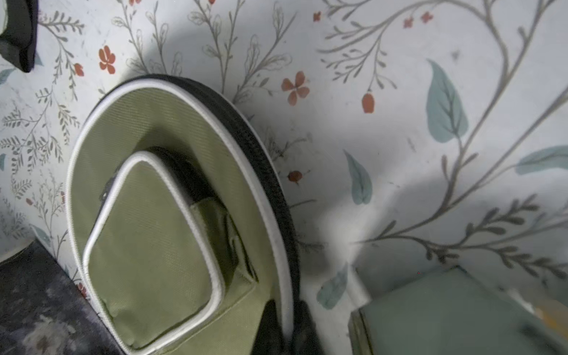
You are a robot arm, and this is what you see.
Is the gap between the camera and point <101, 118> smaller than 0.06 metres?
No
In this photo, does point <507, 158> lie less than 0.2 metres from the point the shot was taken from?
Yes
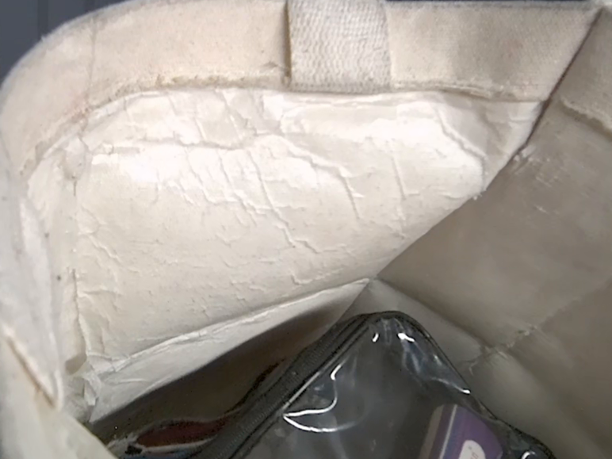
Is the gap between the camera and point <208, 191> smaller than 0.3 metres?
Yes
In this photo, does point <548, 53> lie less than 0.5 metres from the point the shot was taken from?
Yes
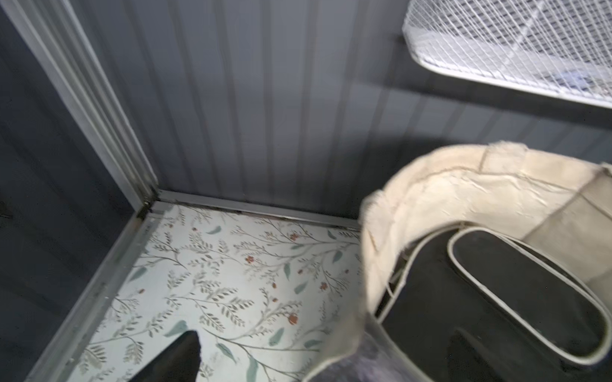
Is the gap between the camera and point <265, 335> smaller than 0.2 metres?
No
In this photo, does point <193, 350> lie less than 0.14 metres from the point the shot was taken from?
Yes
